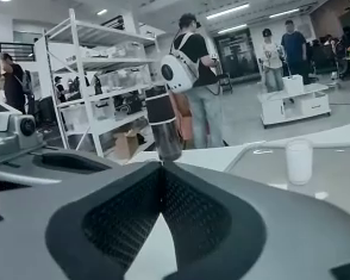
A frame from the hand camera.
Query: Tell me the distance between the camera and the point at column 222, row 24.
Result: 4.29 meters.
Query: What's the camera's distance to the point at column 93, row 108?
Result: 1.91 meters.
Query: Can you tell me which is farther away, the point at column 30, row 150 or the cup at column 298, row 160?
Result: The cup at column 298, row 160.
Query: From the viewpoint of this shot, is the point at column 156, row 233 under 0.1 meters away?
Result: No.
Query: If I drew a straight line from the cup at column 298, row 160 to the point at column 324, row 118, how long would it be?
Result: 2.65 meters.
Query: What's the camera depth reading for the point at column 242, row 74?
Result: 4.75 meters.
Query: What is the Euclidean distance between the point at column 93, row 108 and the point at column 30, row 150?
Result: 1.94 meters.
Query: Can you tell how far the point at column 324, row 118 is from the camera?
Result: 2.21 meters.
